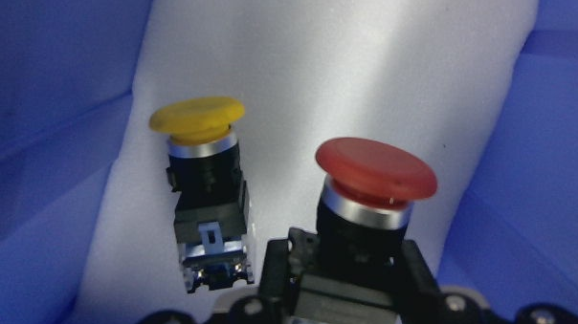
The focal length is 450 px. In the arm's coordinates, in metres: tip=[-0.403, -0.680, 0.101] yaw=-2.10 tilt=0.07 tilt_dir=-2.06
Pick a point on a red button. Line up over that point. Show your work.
Red button: at (375, 173)
Going straight down, the gripper lands at: (340, 266)
Gap right in the image ≈ 0.009 m
Gap up in the image ≈ 0.039 m
Image right, in the arm's axes = (cos(yaw), sin(yaw)) = (cos(-2.10), sin(-2.10)) = (-0.505, -0.863)
Image up, in the arm's axes = (-sin(yaw), cos(yaw)) = (0.863, -0.505)
Move = gap right * image right + gap up * image up = 0.009 * (-0.505, -0.863) + 0.039 * (0.863, -0.505) = (0.029, -0.027) m
Goal = tip + move = (-0.403, -0.680) + (0.029, -0.027) = (-0.374, -0.707) m
Length of the move = sqrt(0.029^2 + (-0.027)^2) = 0.040 m
Lined up before the move (within 0.02 m)? 0.040 >= 0.02, so no
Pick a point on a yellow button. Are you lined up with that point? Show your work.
Yellow button: at (196, 120)
Going straight down, the gripper lands at: (340, 266)
Gap right in the image ≈ -0.054 m
Gap up in the image ≈ 0.051 m
Image right, in the arm's axes = (cos(yaw), sin(yaw)) = (cos(-2.10), sin(-2.10)) = (-0.505, -0.863)
Image up, in the arm's axes = (-sin(yaw), cos(yaw)) = (0.863, -0.505)
Move = gap right * image right + gap up * image up = -0.054 * (-0.505, -0.863) + 0.051 * (0.863, -0.505) = (0.071, 0.021) m
Goal = tip + move = (-0.403, -0.680) + (0.071, 0.021) = (-0.332, -0.659) m
Length of the move = sqrt(0.071^2 + 0.021^2) = 0.074 m
Lined up (within 0.02 m)? 0.074 >= 0.02, so no
